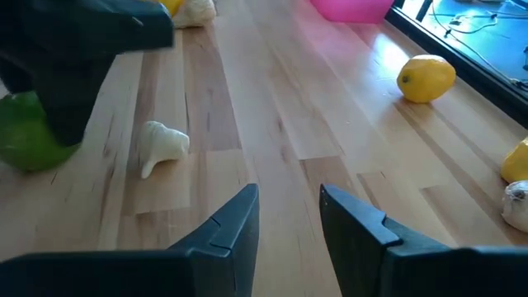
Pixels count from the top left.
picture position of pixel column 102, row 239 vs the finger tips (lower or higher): Lower
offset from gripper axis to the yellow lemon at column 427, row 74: 0.153 m right / 0.032 m up
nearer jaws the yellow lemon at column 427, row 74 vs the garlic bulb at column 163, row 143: The garlic bulb
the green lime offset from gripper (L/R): 0.161 m left
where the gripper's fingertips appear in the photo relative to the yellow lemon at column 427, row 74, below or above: Below
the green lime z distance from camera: 0.168 m
